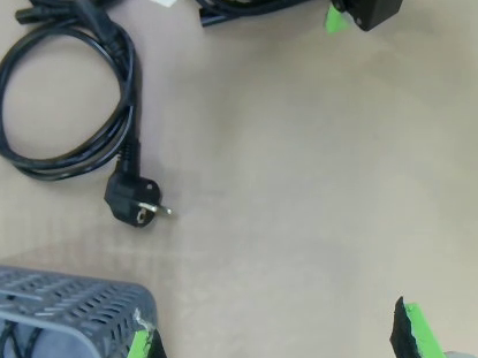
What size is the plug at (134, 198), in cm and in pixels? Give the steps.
Actual size ≈ 4.4 cm
Endpoints: (121, 171), (146, 223)
Size in pixels = sqrt((146 - 121)^2 + (223 - 171)^2) = 58 px
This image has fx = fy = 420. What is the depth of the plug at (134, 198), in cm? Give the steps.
Distance from the camera = focal length * actual size / size in pixels = 420 * 4.4 / 58 = 31.9 cm
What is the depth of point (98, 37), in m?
0.279
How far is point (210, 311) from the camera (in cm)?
33.2
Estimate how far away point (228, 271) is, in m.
0.328
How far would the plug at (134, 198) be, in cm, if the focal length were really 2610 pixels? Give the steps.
Distance from the camera = focal length * actual size / size in pixels = 2610 * 4.4 / 58 = 198.0 cm
